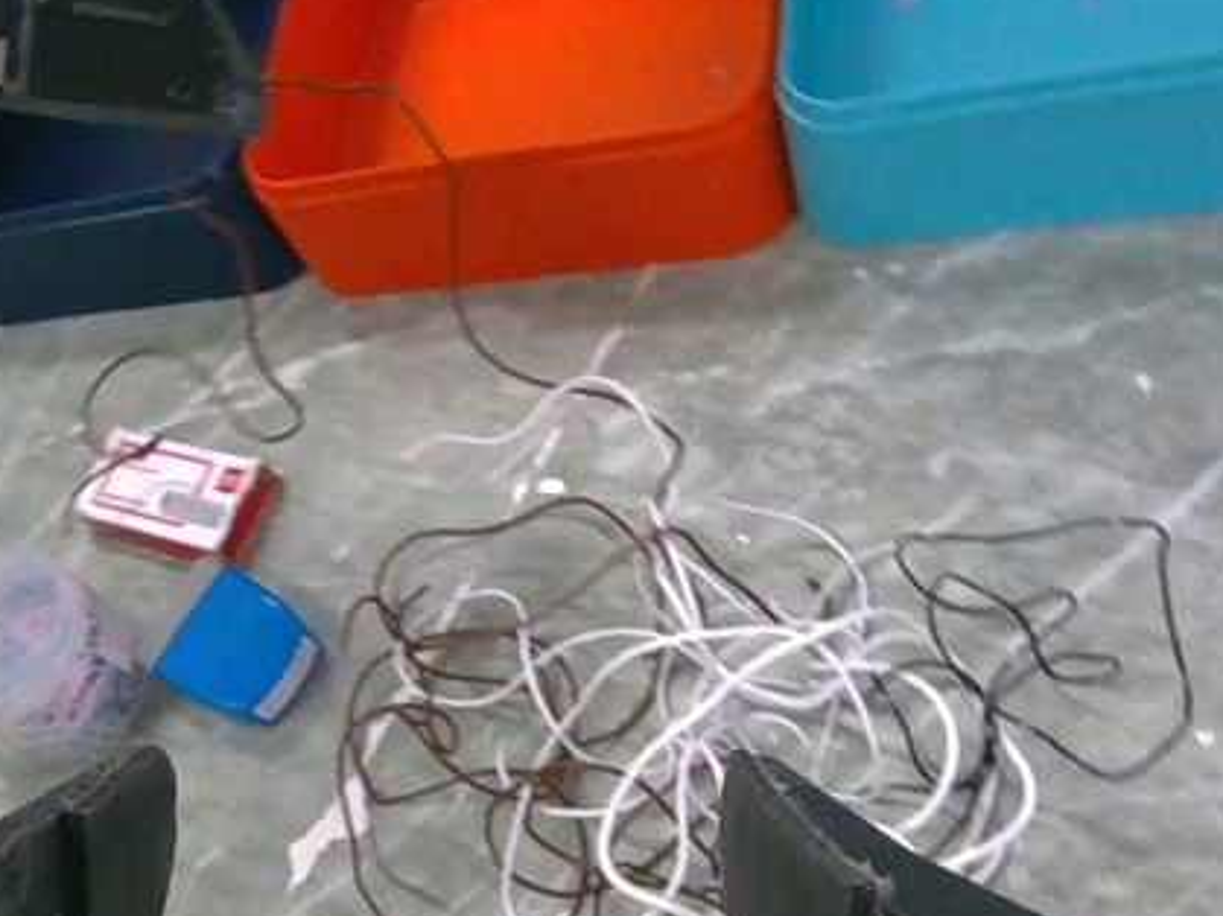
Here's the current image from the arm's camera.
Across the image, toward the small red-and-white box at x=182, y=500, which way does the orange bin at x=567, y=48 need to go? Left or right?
left
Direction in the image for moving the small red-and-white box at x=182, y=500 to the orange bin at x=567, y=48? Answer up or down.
up
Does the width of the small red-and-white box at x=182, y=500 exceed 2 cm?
Yes
